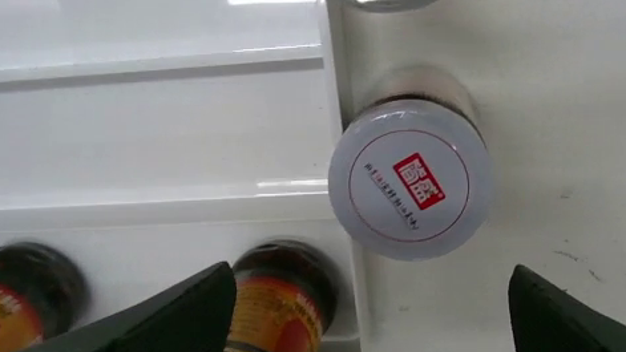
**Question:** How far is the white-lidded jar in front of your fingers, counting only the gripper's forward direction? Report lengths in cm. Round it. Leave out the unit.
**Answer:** 5

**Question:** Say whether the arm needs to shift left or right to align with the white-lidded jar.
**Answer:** right

